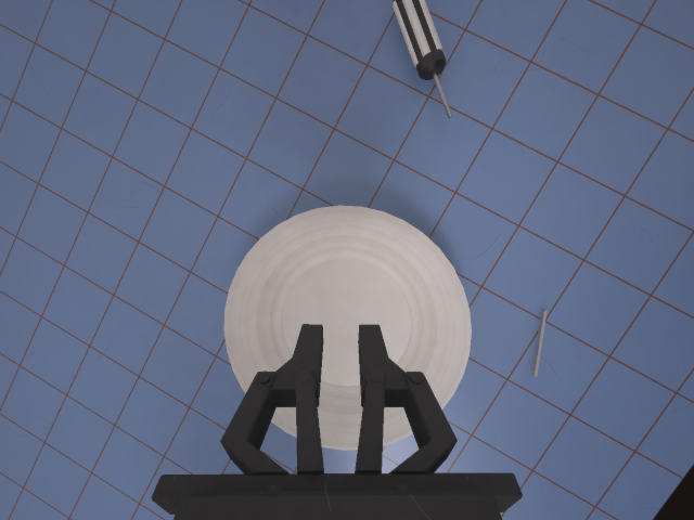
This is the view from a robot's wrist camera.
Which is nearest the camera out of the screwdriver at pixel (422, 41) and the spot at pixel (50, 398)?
The screwdriver at pixel (422, 41).
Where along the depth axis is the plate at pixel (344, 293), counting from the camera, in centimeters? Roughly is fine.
Around 23 centimeters.
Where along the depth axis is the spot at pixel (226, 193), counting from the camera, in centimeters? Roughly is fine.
I'd estimate 24 centimeters.
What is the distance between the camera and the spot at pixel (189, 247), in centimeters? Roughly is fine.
It's about 24 centimeters away.
